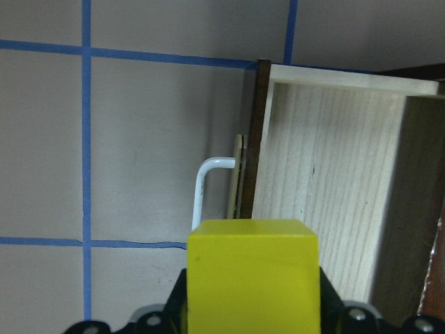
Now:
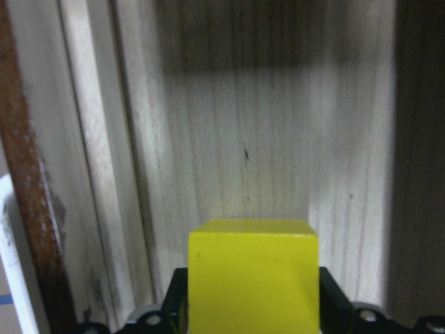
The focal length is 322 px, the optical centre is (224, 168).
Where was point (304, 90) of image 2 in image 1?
[351, 141]
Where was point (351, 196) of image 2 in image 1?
[366, 203]
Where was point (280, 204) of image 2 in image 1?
[326, 200]
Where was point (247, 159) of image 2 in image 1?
[313, 173]
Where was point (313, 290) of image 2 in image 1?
moved
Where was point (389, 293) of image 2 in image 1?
[379, 264]
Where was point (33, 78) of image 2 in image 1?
[264, 128]
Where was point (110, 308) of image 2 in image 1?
hidden
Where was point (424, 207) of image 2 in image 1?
[405, 215]
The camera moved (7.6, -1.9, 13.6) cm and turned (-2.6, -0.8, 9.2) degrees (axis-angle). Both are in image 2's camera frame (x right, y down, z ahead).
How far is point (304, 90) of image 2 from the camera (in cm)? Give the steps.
Match in image 1: (351, 141)
Lens distortion: small
Without the rotation = (351, 141) rotated by (2.6, 0.8, -9.2) degrees = (350, 105)
Disparity in x = 350 - 304 = 46 px
Pixels from centre = 350 - 224 = 126 px
Depth = (focal length * move right - pixels from centre * move ahead) / disparity = (322 * 7.6 - 126 * 13.6) / 46 = (2447.2 - 1713.6) / 46 = 733.6 / 46 = 15.9 cm
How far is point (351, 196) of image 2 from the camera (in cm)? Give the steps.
Match in image 1: (366, 203)
Lens distortion: small
Without the rotation = (366, 203) rotated by (2.6, 0.8, -9.2) degrees = (374, 165)
Disparity in y = 165 - 196 = -31 px
Pixels from centre = 165 - 168 = -3 px
Depth = (focal length * move down - pixels from centre * move ahead) / disparity = (322 * (-1.9) - (-3) * 13.6) / (-31) = (-611.8 - (-40.8)) / (-31) = -571 / (-31) = 18.4 cm
